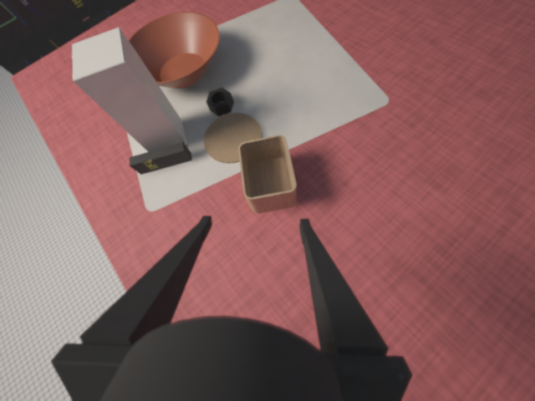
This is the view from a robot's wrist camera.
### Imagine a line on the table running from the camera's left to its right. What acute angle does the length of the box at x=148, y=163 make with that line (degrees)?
14 deg.

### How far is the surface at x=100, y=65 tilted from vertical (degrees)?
89 deg.

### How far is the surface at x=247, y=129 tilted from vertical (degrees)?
90 deg.

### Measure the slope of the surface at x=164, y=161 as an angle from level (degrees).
90 deg.

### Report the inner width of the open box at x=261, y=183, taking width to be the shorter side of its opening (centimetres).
5.9 cm.

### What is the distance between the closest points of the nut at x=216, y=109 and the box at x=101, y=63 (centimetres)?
5.2 cm.

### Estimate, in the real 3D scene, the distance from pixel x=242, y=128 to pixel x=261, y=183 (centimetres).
10.4 cm.

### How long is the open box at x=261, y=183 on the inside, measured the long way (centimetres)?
7.8 cm.

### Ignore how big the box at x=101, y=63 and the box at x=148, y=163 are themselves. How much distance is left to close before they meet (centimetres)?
0.7 cm.

